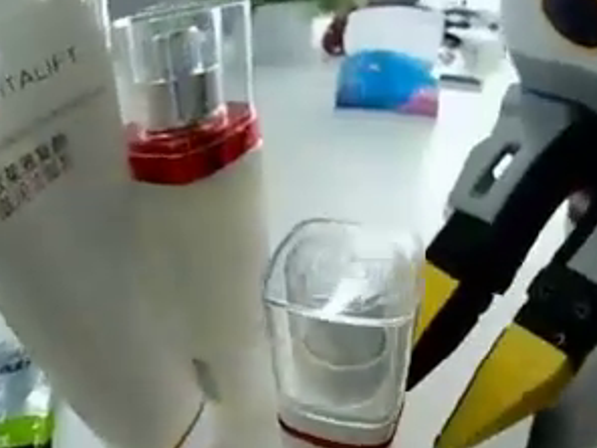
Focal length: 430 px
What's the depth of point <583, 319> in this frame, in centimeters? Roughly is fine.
10 centimeters or so.

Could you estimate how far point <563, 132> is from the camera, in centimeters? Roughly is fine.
13 centimeters, roughly.

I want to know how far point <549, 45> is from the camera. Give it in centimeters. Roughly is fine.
Approximately 11 centimeters.

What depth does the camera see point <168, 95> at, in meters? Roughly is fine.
It's roughly 0.11 meters from the lens.

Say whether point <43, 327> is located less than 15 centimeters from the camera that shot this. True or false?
true

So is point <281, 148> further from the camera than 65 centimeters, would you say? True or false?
false

